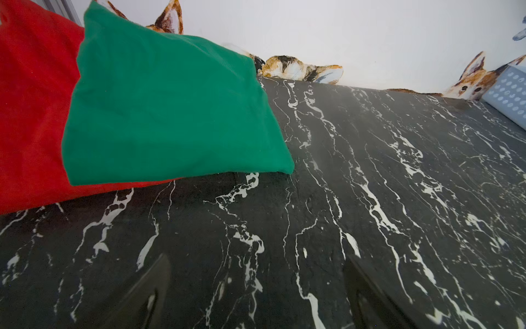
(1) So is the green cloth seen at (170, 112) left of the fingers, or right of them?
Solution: Left
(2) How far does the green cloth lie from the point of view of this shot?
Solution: Approx. 7.3 inches
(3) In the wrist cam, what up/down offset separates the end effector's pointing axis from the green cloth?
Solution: Up 1.8 inches
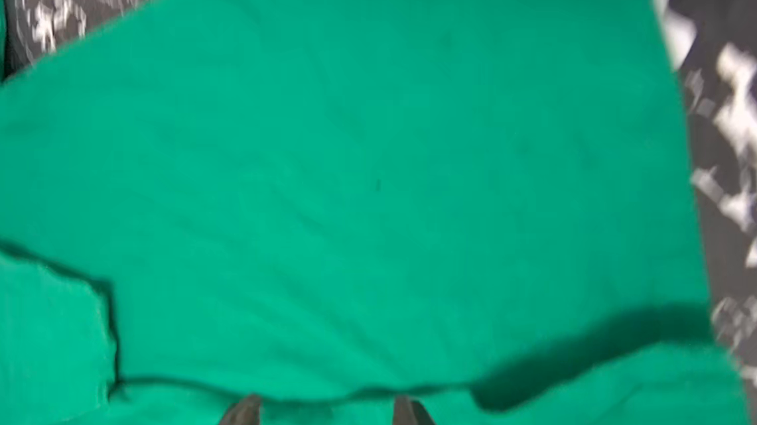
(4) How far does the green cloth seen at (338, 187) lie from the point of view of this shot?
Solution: Approx. 9.7 inches
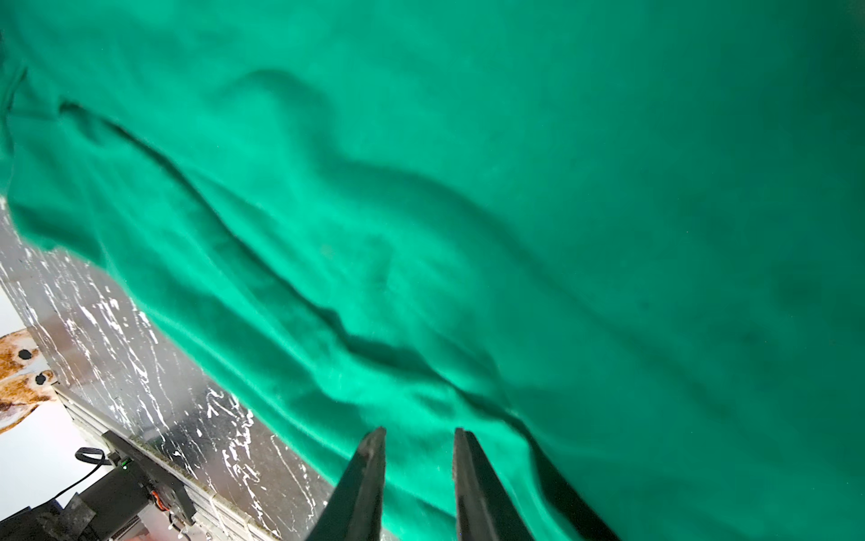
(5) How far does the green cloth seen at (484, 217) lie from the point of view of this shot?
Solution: Approx. 3.2 inches
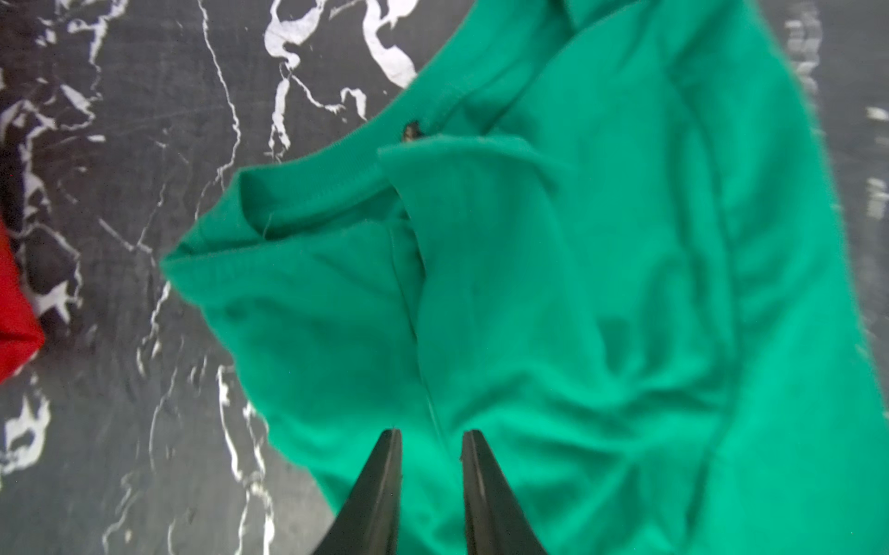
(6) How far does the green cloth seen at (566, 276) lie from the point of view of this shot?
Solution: Approx. 4.8 inches
